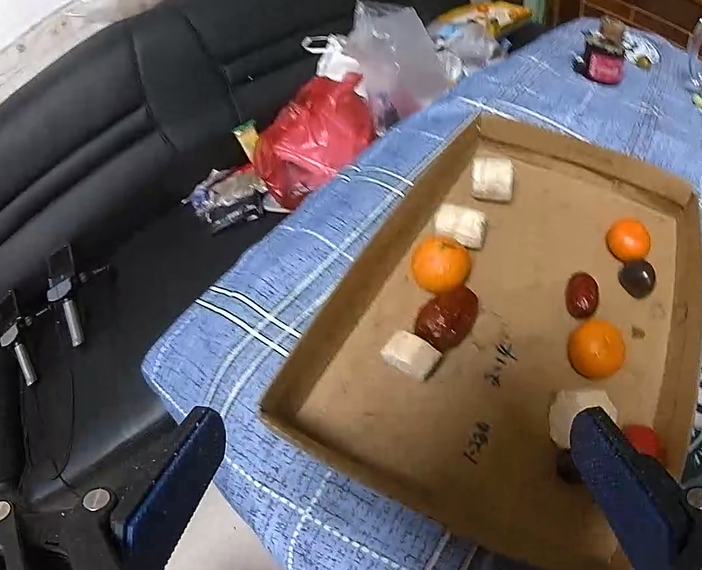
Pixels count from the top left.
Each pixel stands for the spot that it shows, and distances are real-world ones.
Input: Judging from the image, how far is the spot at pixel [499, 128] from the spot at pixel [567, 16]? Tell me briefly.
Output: Just about 1147 mm.
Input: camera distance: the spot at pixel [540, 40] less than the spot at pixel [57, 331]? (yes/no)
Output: Yes.
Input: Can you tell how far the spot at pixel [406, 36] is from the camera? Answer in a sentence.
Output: That's 708 mm.
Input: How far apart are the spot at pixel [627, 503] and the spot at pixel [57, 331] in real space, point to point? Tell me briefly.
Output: About 1037 mm, straight-line.
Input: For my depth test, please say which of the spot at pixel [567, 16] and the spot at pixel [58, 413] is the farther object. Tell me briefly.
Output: the spot at pixel [567, 16]
